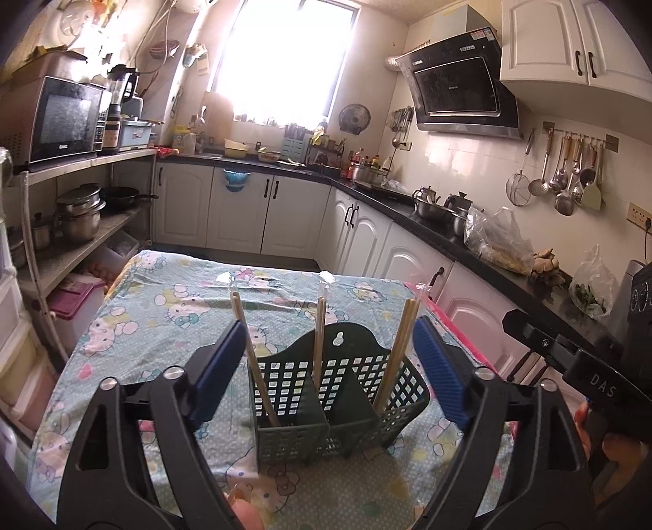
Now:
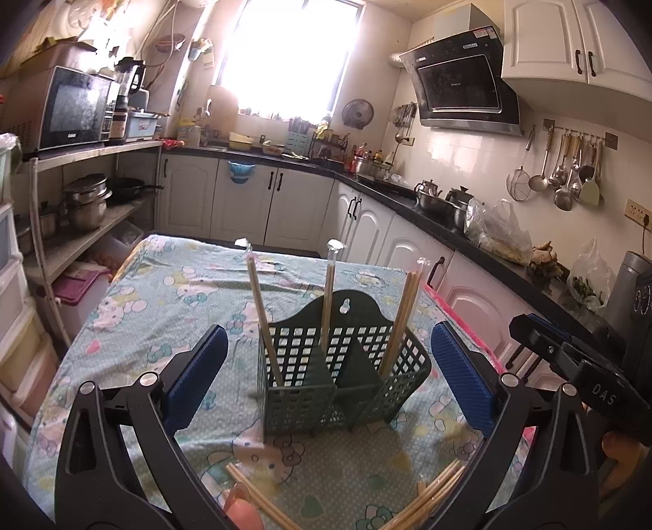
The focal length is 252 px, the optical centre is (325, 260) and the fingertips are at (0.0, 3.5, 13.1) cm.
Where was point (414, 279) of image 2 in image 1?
[413, 304]
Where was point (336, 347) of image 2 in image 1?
[330, 378]
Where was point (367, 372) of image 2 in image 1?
[362, 405]
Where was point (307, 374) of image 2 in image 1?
[300, 405]
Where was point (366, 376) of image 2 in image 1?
[361, 408]
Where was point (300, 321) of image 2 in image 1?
[291, 356]
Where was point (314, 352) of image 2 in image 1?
[307, 384]
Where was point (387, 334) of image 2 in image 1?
[384, 362]
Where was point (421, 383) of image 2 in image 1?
[420, 412]
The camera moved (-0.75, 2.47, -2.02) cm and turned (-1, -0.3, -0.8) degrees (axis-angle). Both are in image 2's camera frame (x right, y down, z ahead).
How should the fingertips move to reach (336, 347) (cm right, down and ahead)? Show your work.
In image 1: (330, 378)
Lens distortion: too large to triangulate
Estimated depth ≈ 27.9 cm
Right of the camera ≈ 1.2 cm
Down from the camera ≈ 10.2 cm
From the fingertips = (right, down, depth) - fingertips = (1.2, 10.2, 27.9) - (0.0, 3.5, 13.1) = (1.2, 6.7, 14.8) cm
Between the fingers? no
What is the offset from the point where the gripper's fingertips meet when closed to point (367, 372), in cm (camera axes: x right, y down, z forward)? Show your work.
In image 1: (362, 405)
Lens distortion: too large to triangulate
Estimated depth ≈ 24.3 cm
Right of the camera ≈ 4.4 cm
Down from the camera ≈ 11.8 cm
From the fingertips = (right, down, depth) - fingertips = (4.4, 11.8, 24.3) - (0.0, 3.5, 13.1) = (4.4, 8.3, 11.2) cm
Between the fingers? no
